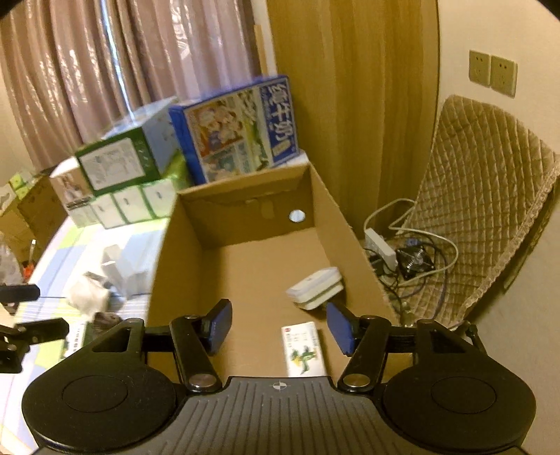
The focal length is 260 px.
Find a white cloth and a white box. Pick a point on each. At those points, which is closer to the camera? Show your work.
White cloth: pixel (86, 294), depth: about 36.3 cm
White box: pixel (303, 348), depth: about 28.6 cm
Depths: 28.6 < 36.3
Closer: white box
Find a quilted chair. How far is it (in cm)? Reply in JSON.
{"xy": [483, 216], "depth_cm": 49.3}
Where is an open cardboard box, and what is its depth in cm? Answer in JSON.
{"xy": [168, 259], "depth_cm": 30.5}
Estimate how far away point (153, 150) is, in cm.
47.6
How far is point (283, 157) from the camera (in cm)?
66.7
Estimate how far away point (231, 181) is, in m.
0.387
